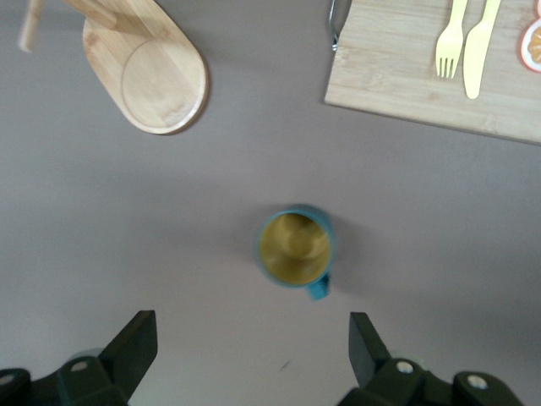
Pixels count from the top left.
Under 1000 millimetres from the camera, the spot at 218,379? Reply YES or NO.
YES

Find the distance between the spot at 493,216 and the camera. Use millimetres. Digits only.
388

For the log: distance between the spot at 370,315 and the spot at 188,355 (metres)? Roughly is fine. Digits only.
0.28

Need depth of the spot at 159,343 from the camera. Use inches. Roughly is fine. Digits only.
20

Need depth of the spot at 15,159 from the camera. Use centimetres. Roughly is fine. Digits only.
52

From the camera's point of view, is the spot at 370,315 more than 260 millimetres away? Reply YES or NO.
YES

